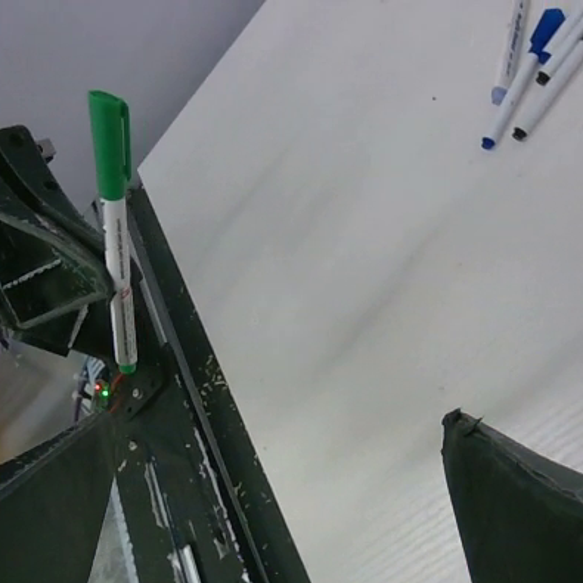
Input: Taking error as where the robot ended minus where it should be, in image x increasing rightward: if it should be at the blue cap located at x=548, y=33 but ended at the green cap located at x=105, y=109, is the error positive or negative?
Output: negative
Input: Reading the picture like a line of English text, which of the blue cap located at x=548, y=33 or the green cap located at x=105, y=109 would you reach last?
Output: the blue cap
